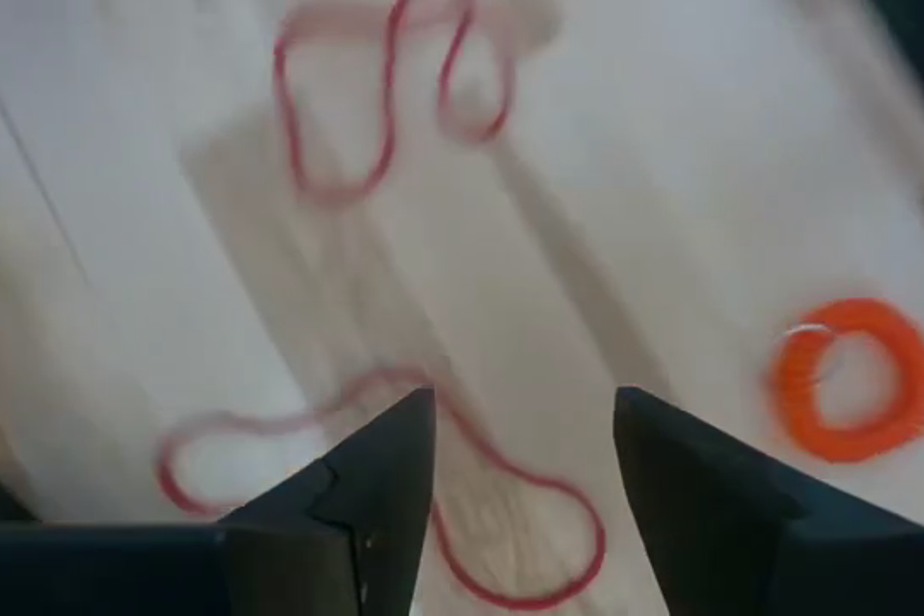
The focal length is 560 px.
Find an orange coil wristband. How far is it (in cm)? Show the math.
Position in the image: (859, 315)
Edge pixels: (819, 308), (889, 449)
Apparent size = √((889 − 819)² + (449 − 308)²) = 157 px
Real size ≈ 4.9 cm
Depth = focal length × real size / apparent size = 560 × 4.9 / 157 = 17.5 cm
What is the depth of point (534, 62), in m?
0.19
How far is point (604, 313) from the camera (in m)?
0.18
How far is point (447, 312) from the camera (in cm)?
17.9
